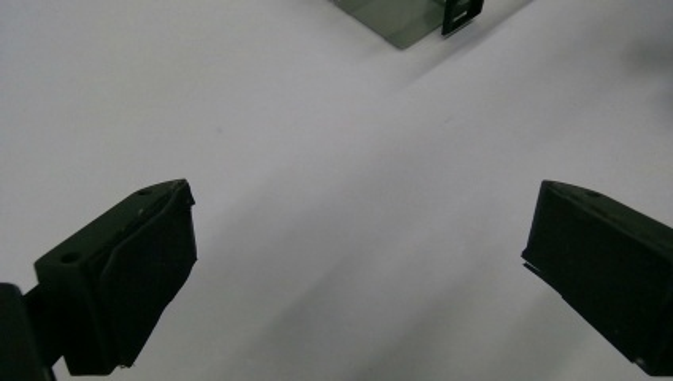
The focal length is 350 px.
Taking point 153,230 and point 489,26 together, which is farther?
point 489,26

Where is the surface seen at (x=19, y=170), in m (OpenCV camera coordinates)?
(-0.159, -0.010, 0.171)

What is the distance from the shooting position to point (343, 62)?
18.9 cm

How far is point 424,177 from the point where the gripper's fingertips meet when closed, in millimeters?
49

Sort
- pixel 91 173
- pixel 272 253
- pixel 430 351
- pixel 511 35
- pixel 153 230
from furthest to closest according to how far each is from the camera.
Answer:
pixel 511 35
pixel 91 173
pixel 272 253
pixel 430 351
pixel 153 230

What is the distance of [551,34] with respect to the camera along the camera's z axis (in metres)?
0.187

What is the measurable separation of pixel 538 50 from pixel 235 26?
17.5 cm

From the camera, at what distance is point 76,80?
201 mm

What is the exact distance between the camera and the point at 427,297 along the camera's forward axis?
0.415ft

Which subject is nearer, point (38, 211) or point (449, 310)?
point (449, 310)

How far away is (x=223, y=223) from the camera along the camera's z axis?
148mm

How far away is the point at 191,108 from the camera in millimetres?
182

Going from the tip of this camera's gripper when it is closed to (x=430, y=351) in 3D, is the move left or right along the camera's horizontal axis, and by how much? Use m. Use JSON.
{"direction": "right", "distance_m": 0.023}

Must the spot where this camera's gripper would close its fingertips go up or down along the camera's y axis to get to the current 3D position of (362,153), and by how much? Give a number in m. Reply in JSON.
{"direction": "up", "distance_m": 0.019}

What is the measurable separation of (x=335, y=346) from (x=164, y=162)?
0.384 feet

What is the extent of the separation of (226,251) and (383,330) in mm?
70

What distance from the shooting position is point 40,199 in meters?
0.162

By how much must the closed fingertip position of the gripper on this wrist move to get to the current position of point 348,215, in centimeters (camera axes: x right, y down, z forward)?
(-0.5, 0.8, 3.3)

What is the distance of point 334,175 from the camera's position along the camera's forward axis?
0.509 feet

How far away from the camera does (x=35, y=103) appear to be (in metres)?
0.194

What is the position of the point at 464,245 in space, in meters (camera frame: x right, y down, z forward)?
(0.050, 0.021, 0.135)

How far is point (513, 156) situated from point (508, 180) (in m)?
0.013

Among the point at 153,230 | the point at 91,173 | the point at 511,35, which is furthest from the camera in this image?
the point at 511,35

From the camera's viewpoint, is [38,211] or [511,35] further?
[511,35]

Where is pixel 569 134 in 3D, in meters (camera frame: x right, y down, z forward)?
(0.106, -0.026, 0.155)

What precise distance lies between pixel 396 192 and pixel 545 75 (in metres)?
0.103
